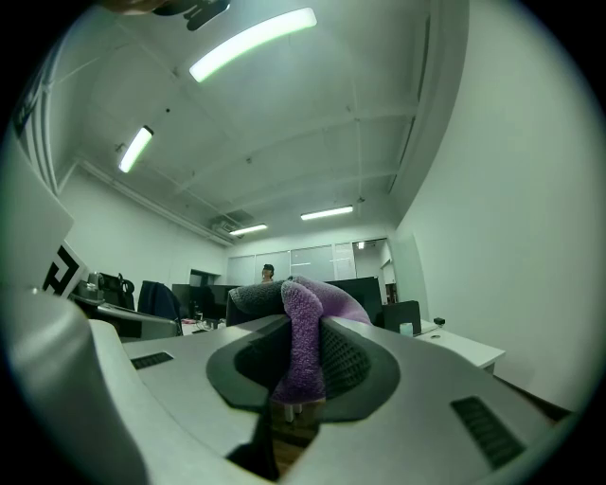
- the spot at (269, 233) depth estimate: 4.67 m
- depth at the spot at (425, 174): 1.87 m
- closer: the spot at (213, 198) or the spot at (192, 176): the spot at (192, 176)
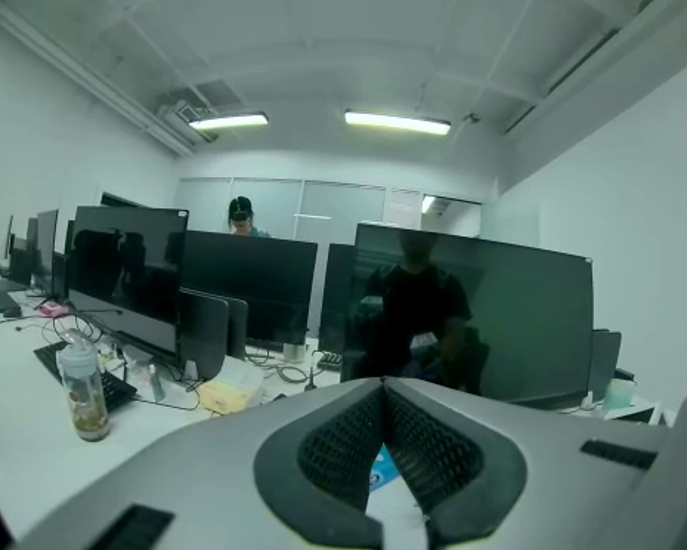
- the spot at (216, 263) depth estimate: 0.88 m
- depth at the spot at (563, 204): 1.51 m
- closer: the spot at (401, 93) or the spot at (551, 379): the spot at (551, 379)
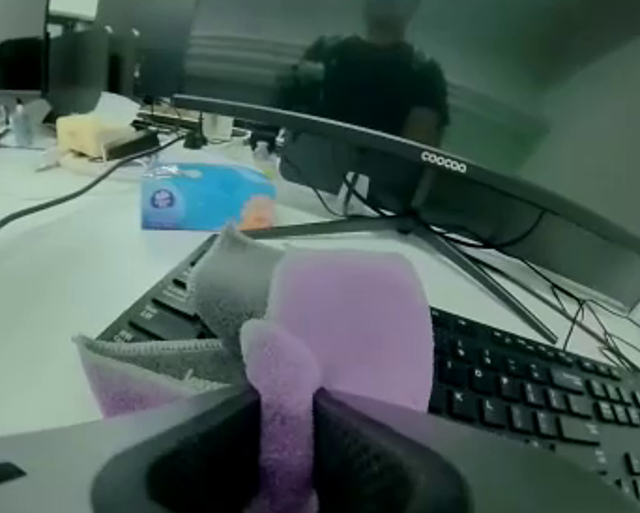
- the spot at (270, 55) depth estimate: 0.26 m
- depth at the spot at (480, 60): 0.22 m
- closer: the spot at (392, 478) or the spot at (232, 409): the spot at (392, 478)
